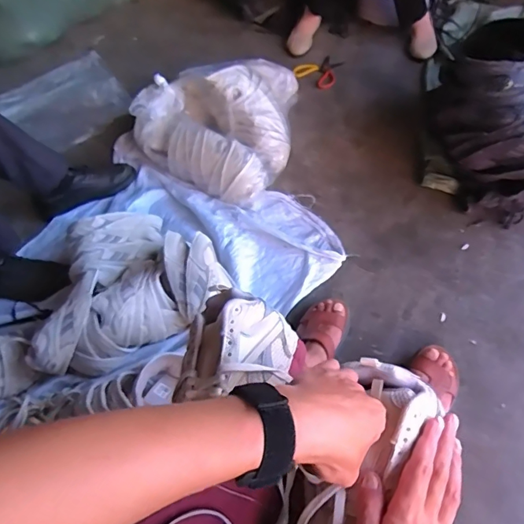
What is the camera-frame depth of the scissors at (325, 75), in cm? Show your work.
Opposite edges: (295, 67), (334, 84)
Real span across the view ≈ 14.2 cm
Apparent span = √((334 - 295)² + (84 - 67)²) = 43 px
Focal length ≈ 440 px
Depth = focal length × real span / apparent span = 440 × 14.2 / 43 = 145.3 cm
